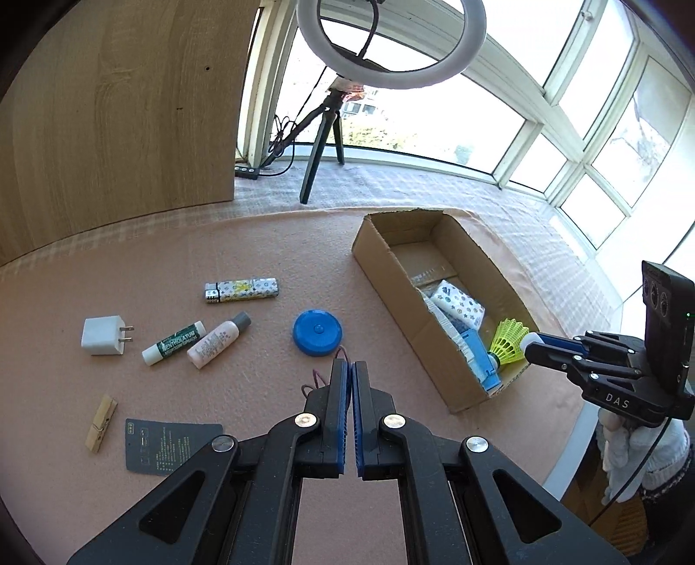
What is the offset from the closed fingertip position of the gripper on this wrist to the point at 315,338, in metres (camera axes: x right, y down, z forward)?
(-0.033, 0.006, 0.130)

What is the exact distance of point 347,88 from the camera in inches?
12.53

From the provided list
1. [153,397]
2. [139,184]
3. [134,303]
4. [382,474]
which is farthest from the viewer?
[139,184]

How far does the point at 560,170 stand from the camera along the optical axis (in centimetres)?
103.9

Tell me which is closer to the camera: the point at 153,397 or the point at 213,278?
the point at 153,397

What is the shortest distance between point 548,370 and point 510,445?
0.594 feet

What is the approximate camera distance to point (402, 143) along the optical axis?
2.018 feet

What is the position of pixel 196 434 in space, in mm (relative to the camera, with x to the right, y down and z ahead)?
(-131, 119, 181)

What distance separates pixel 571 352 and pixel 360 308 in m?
0.232

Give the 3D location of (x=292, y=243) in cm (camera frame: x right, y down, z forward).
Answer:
(-7.5, -7.1, 34.7)

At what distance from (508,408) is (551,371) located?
0.159 m

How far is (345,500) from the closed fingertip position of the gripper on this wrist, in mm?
154

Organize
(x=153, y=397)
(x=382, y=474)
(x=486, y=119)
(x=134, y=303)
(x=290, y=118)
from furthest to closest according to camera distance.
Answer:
(x=486, y=119) > (x=290, y=118) > (x=134, y=303) > (x=153, y=397) > (x=382, y=474)

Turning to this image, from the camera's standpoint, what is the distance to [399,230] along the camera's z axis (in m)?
0.383

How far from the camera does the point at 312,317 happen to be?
27.4 centimetres

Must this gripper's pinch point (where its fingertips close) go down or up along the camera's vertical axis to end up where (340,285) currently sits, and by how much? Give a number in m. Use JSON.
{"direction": "up", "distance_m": 0.048}

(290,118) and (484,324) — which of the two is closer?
(484,324)

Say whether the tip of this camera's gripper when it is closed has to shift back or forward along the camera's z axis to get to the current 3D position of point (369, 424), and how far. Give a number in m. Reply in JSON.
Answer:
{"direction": "back", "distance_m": 0.051}

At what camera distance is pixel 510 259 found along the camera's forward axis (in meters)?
0.513

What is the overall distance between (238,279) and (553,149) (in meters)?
1.450

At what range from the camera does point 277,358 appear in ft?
0.817

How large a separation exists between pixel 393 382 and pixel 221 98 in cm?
41.0

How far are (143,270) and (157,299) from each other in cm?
5.0

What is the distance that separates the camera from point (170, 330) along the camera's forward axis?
0.227 meters

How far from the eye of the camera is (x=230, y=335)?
232mm

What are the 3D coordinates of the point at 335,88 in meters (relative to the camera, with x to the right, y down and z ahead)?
(-0.020, -0.323, 0.322)

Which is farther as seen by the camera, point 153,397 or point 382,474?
point 153,397
